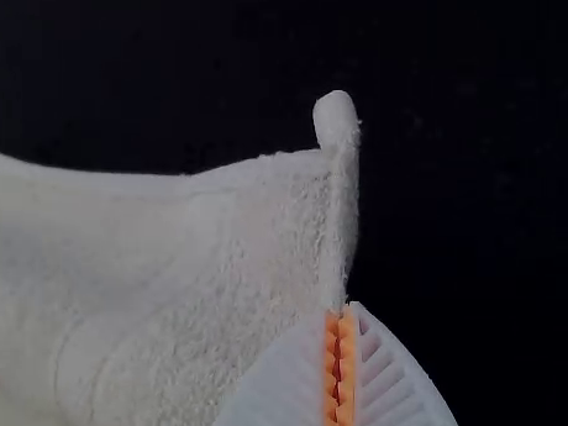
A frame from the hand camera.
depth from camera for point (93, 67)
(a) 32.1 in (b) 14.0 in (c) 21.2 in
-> (b) 14.0 in
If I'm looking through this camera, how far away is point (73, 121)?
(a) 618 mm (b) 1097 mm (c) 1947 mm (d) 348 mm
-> (d) 348 mm
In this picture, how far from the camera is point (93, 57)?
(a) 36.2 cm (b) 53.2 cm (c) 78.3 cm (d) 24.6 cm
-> (a) 36.2 cm
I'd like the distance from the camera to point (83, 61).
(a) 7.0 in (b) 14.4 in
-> (b) 14.4 in
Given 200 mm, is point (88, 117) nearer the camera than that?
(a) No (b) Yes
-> (a) No
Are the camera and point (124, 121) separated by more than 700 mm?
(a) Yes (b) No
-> (b) No
